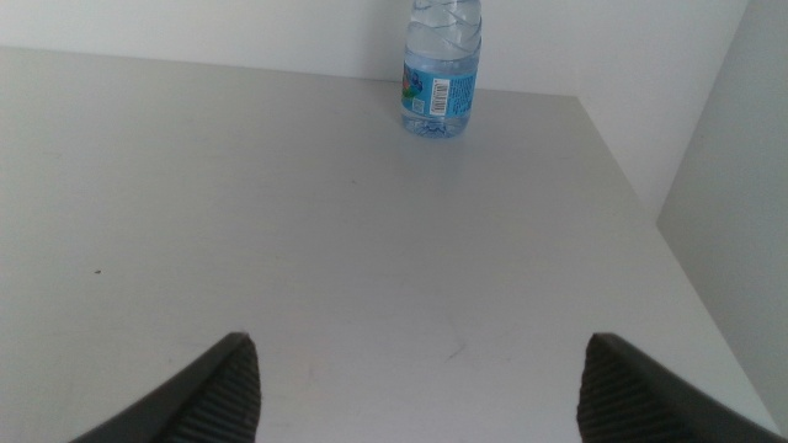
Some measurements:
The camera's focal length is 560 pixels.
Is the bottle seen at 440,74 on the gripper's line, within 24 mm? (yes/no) No
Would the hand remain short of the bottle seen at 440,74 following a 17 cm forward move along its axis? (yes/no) Yes
